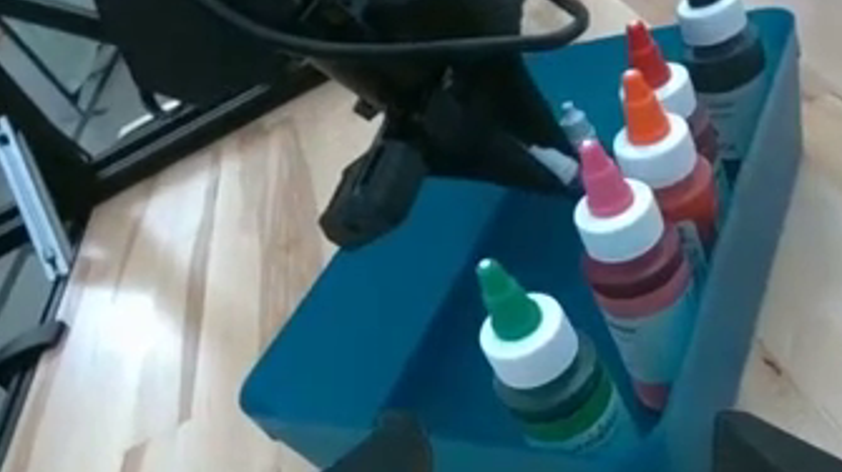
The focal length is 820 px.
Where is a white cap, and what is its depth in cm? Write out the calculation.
Pixel: (529, 360)
Opposite edges: (490, 366), (568, 321)
Apparent span = sqrt((568 - 490)^2 + (366 - 321)^2) = 90 px
Real span ≈ 2.7 cm
Depth = focal length * real span / apparent span = 820 * 2.7 / 90 = 24.6 cm
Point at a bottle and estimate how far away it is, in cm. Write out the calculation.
Pixel: (634, 267)
Opposite edges: (593, 289), (683, 250)
Apparent span = sqrt((683 - 593)^2 + (289 - 250)^2) = 98 px
Real span ≈ 3.3 cm
Depth = focal length * real span / apparent span = 820 * 3.3 / 98 = 27.6 cm
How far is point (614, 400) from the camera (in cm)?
26.8
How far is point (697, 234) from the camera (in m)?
0.301
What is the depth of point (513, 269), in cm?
43.6
